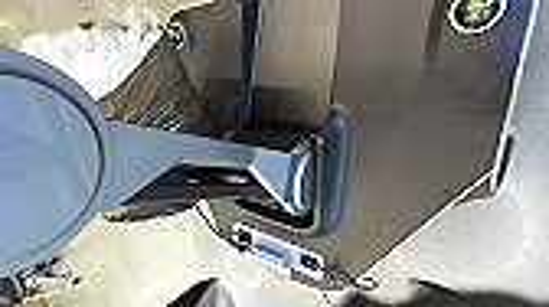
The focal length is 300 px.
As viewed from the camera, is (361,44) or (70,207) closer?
(70,207)

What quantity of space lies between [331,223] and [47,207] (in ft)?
1.290

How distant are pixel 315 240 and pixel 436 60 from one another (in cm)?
33.8

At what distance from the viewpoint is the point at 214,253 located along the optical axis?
4.213 feet

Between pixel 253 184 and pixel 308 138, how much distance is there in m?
0.133

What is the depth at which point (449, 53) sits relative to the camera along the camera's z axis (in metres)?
0.363

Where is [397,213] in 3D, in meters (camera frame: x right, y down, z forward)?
(0.181, 0.089, 0.433)

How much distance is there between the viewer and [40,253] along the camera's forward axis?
0.171 m

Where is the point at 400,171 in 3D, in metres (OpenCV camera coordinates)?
(0.180, 0.026, 0.420)

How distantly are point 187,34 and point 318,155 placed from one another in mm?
386

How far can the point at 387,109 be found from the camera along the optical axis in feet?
1.359

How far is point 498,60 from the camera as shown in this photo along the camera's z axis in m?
0.338

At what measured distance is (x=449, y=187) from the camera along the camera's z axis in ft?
1.285

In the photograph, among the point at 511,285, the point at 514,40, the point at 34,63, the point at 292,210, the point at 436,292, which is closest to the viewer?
the point at 436,292

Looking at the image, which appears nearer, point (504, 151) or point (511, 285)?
point (504, 151)

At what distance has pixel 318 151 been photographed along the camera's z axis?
0.447m

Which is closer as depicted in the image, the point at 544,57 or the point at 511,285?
the point at 544,57

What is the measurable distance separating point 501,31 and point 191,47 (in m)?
0.519

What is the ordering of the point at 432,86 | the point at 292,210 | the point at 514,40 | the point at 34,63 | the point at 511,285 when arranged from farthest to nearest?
1. the point at 511,285
2. the point at 292,210
3. the point at 432,86
4. the point at 514,40
5. the point at 34,63

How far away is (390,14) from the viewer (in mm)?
393

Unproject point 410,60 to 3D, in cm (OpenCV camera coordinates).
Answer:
(18.0, -12.3, 38.9)

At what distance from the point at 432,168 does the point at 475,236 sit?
1.280 ft

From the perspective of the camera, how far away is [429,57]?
1.233 feet
